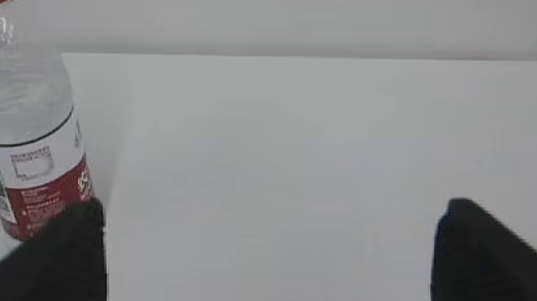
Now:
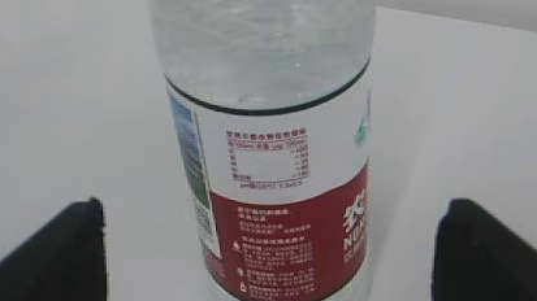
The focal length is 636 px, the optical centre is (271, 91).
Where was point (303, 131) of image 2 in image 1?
[47, 147]
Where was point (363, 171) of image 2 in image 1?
[83, 159]
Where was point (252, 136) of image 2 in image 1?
[23, 155]
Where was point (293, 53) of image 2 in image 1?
[35, 113]
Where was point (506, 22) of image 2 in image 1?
[173, 48]
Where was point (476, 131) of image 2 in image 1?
[158, 123]
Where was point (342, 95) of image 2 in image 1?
[63, 126]
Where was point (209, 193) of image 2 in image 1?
[5, 189]
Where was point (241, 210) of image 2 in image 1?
[23, 192]
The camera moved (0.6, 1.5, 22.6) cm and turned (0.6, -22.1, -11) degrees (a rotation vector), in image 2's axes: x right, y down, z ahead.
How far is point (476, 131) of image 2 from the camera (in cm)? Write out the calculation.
Same point in image 1: (158, 123)
Lens distortion: small
Without the rotation = (158, 123) rotated by (-0.6, 22.1, 11) degrees = (400, 131)
Disparity in x = 400 − 476 = -76 px
Pixels from centre = 400 − 271 = 129 px
Depth = (focal length × move right − pixels from centre × move ahead) / disparity = (636 × 0.6 − 129 × 22.6) / (-76) = (381.6 − 2915.4) / (-76) = -2533.8 / (-76) = 33.3 cm
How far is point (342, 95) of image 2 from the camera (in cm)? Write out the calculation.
Same point in image 1: (63, 126)
Lens distortion: small
Without the rotation = (63, 126) rotated by (-0.6, 22.1, 11) degrees = (311, 115)
Disparity in x = 311 − 342 = -31 px
Pixels from centre = 311 − 271 = 40 px
Depth = (focal length × move right − pixels from centre × move ahead) / disparity = (636 × 0.6 − 40 × 22.6) / (-31) = (381.6 − 904) / (-31) = -522.4 / (-31) = 16.9 cm
